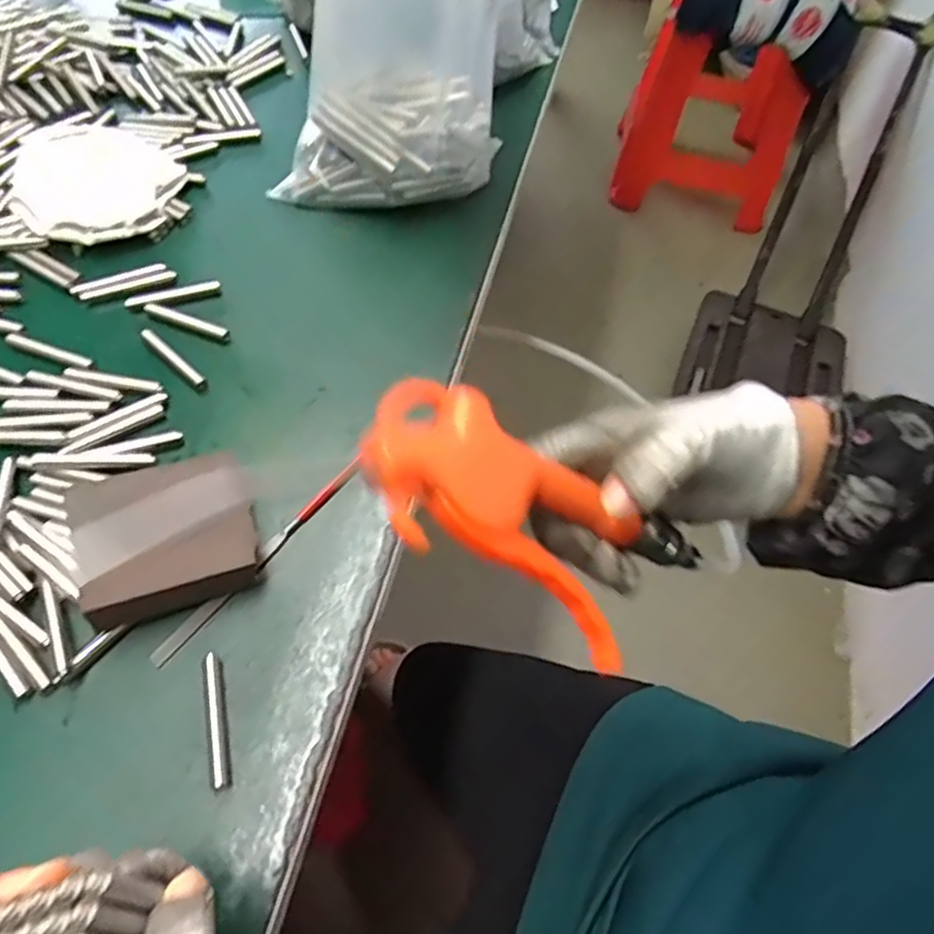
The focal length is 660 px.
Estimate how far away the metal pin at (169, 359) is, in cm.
40.1
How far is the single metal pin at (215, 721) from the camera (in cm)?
29.8
